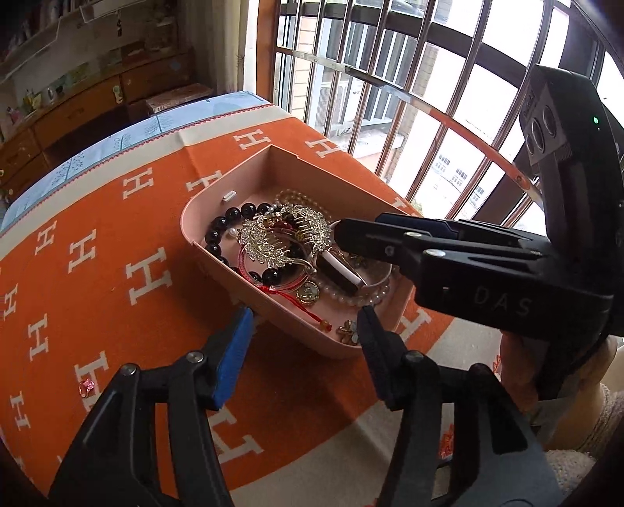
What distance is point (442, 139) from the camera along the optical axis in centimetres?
42.2

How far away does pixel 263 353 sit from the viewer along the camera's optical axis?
0.157 metres

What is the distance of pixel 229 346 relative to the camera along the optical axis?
0.269 ft

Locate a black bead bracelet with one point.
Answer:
(222, 228)

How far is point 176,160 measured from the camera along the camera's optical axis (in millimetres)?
274

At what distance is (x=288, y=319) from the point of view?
142 millimetres

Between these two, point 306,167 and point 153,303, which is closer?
point 153,303

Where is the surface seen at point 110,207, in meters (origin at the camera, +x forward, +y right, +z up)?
(0.217, -0.238, 0.046)

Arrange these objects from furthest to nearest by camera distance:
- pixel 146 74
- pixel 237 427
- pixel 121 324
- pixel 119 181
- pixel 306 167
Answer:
1. pixel 146 74
2. pixel 119 181
3. pixel 306 167
4. pixel 121 324
5. pixel 237 427

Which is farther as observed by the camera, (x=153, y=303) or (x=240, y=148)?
(x=240, y=148)

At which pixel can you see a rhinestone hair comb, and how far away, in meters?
[258, 243], 0.183 meters

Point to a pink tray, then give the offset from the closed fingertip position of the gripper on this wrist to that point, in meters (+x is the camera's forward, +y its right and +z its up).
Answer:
[296, 163], offset (0.093, -0.009, 0.113)

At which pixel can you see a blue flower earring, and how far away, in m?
(348, 331), 0.172 m

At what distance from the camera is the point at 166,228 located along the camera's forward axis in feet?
0.688

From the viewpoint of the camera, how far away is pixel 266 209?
0.724 ft

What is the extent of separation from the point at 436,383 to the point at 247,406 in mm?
128

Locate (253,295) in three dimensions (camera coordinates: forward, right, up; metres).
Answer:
(0.147, -0.033, -0.032)

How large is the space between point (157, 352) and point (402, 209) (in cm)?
28.7

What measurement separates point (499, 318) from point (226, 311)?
0.565 ft

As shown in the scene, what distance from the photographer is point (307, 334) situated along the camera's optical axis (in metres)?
0.139

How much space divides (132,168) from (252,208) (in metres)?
0.211
